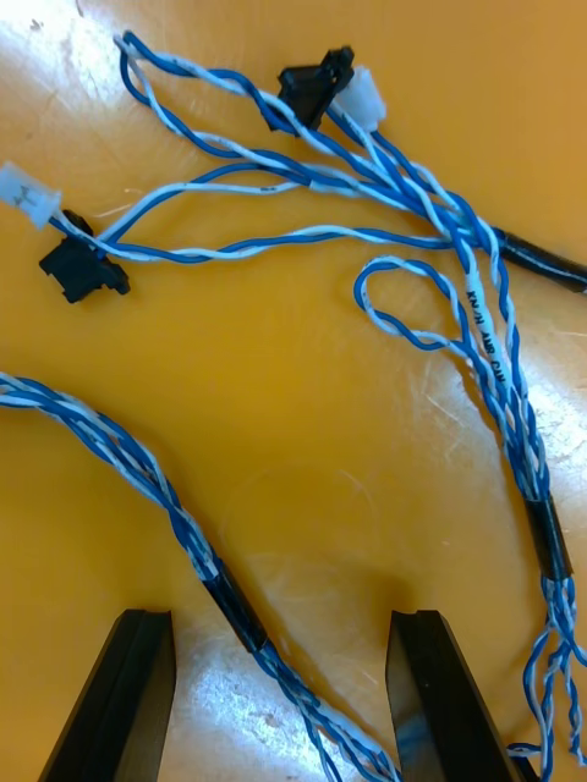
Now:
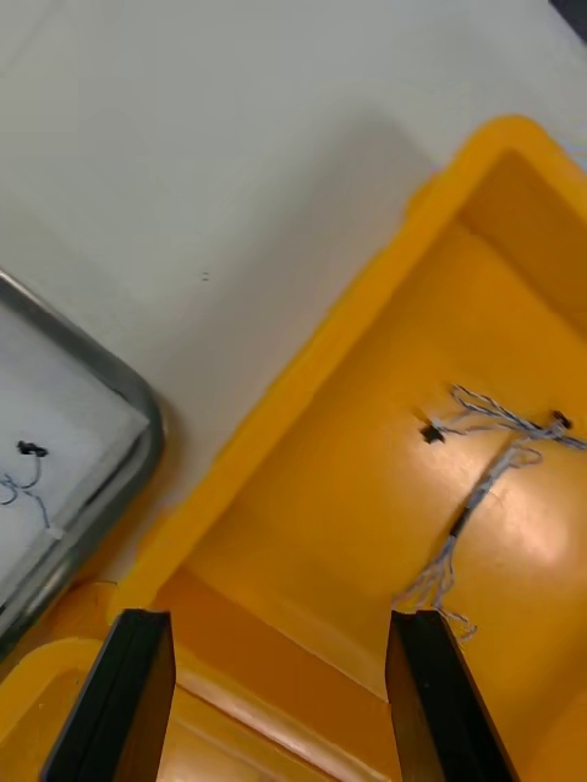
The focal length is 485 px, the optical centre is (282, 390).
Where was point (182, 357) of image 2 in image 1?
out of view
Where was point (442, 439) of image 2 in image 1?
[121, 283]
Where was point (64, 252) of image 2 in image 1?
out of view
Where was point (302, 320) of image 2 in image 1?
out of view
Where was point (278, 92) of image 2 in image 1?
out of view
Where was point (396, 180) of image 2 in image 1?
out of view
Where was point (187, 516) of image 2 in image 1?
out of view
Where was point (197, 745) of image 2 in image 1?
out of view
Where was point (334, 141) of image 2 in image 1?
out of view
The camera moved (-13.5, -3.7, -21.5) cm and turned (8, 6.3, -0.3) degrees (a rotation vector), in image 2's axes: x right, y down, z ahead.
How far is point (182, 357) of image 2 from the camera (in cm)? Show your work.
In image 1: out of view, so can't triangulate
Estimated depth ≈ 27.1 cm
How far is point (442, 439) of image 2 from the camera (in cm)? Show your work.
In image 1: (121, 283)
Lens distortion: small
Without the rotation = (121, 283) rotated by (-8, -6.3, 0.3) degrees = (64, 348)
Disparity in x = 64 - 442 = -378 px
Pixels from centre = 64 - 282 = -218 px
Depth = (focal length × move right - pixels from centre × move ahead) / disparity = (485 × (-13.5) - (-218) × (-21.5)) / (-378) = (-6547.5 - 4687) / (-378) = -11234.5 / (-378) = 29.7 cm
